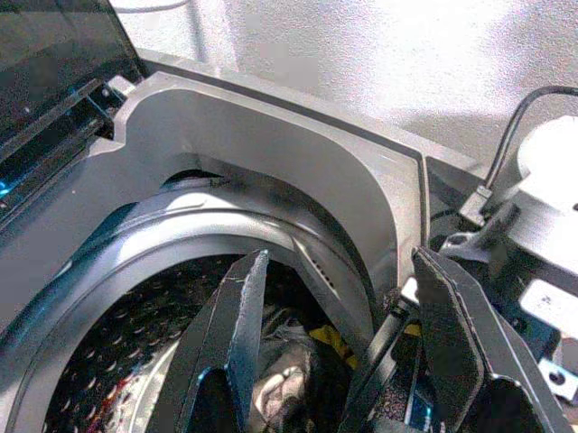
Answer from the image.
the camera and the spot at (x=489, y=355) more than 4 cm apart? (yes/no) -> yes
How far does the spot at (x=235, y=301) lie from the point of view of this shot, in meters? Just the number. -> 0.08
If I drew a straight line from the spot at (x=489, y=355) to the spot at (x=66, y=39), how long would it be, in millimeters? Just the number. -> 318
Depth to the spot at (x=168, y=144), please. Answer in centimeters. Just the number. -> 33
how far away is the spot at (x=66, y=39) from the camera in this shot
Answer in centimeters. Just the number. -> 26
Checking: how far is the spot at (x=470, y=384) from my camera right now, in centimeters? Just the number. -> 7
